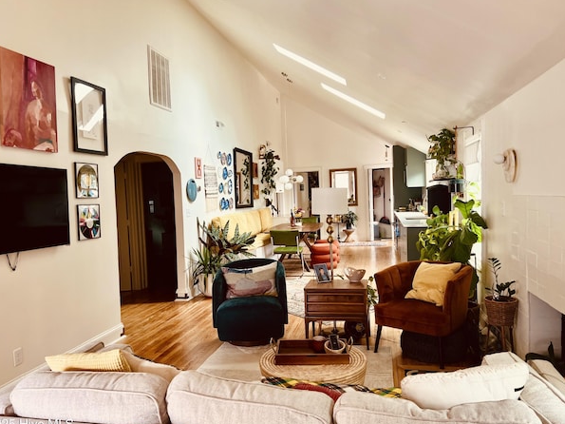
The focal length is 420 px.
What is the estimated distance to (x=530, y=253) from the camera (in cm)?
313

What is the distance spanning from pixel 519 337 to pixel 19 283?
402cm

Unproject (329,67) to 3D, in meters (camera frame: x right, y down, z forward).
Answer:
(0.61, -1.86, 5.51)

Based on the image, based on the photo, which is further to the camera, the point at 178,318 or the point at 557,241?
the point at 178,318

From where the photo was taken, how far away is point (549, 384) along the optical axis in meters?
1.55

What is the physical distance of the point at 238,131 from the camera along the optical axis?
28.4ft

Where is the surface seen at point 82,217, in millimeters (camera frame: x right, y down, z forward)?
(-1906, 50, 4020)

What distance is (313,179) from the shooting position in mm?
12619

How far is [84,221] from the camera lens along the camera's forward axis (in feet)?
13.3

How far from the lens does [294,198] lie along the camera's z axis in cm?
1262

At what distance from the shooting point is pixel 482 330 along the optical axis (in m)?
4.27

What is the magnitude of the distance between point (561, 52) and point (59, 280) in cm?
405

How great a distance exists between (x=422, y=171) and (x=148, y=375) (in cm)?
956

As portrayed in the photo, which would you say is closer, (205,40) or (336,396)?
(336,396)

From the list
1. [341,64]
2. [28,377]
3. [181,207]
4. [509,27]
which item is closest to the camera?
[28,377]

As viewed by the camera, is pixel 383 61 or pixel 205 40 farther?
pixel 205 40

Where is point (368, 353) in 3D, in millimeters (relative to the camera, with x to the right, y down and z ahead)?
(795, 1299, 3892)

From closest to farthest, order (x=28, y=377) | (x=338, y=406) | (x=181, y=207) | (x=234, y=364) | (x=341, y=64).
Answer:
1. (x=338, y=406)
2. (x=28, y=377)
3. (x=234, y=364)
4. (x=341, y=64)
5. (x=181, y=207)

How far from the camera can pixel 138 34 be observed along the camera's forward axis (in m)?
5.08

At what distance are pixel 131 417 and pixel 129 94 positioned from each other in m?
4.17

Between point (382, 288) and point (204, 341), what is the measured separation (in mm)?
1907

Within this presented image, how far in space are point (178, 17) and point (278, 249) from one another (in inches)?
162

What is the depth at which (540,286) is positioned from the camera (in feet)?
9.66
